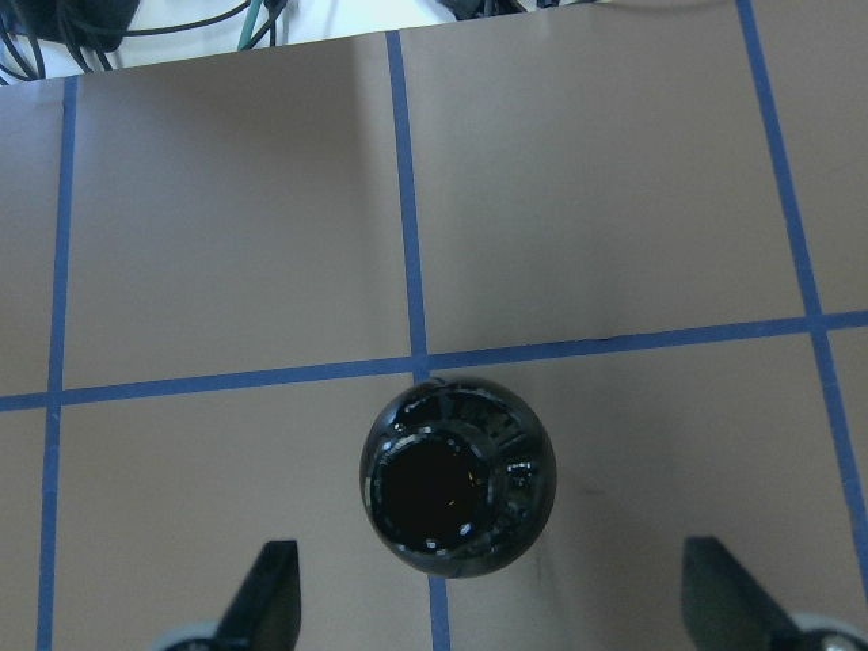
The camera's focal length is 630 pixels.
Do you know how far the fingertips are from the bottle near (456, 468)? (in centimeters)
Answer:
About 3.9 cm.
